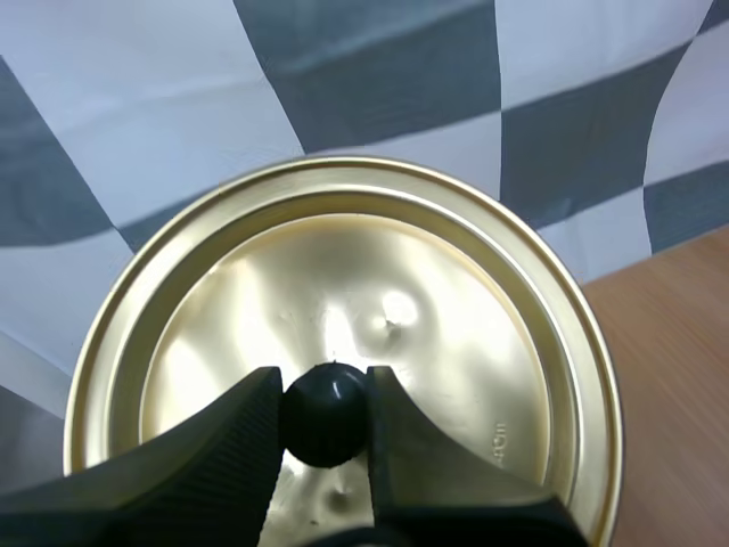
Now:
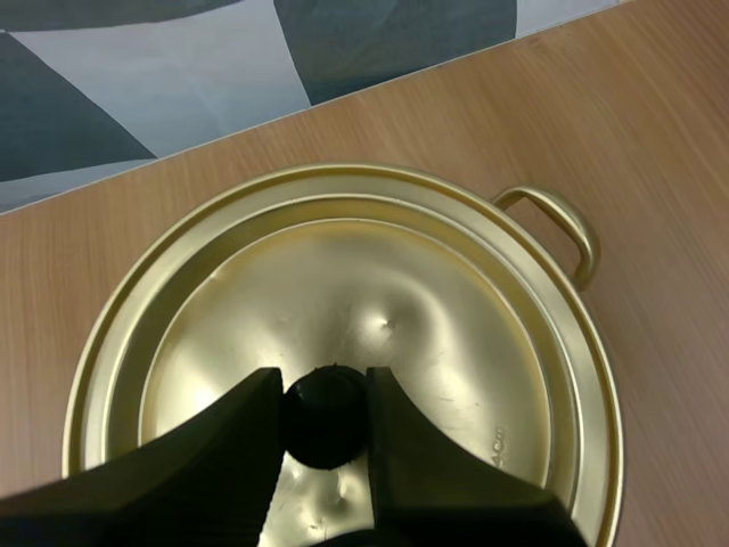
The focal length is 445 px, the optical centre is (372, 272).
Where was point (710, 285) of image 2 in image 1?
[693, 489]
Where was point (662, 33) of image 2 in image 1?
[622, 300]
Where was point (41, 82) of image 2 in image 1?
hidden
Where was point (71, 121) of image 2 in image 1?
hidden
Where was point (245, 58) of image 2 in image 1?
hidden
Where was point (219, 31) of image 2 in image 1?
hidden
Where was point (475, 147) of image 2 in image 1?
hidden
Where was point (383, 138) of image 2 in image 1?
hidden
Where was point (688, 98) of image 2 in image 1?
[649, 345]
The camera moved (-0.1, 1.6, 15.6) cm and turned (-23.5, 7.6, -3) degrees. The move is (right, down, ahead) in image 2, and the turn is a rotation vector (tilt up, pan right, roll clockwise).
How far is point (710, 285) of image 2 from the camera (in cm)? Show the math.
Match in image 1: (693, 489)
Lens distortion: small
Corrected for the turn = (693, 489) rotated by (23.5, -7.6, 3) degrees = (579, 295)
Shift in x = 579 − 710 = -131 px
Pixels from centre = 579 − 372 = 207 px
Depth = (focal length × move right − pixels from centre × move ahead) / shift = (445 × (-0.1) − 207 × 15.6) / (-131) = (-44.5 − 3229.2) / (-131) = -3273.7 / (-131) = 25.0 cm
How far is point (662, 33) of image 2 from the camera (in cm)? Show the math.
Match in image 1: (622, 300)
Lens distortion: small
Corrected for the turn = (622, 300) rotated by (23.5, -7.6, 3) degrees = (563, 127)
Shift in x = 563 − 662 = -99 px
Pixels from centre = 563 − 372 = 191 px
Depth = (focal length × move right − pixels from centre × move ahead) / shift = (445 × (-0.1) − 191 × 15.6) / (-99) = (-44.5 − 2979.6) / (-99) = -3024.1 / (-99) = 30.5 cm
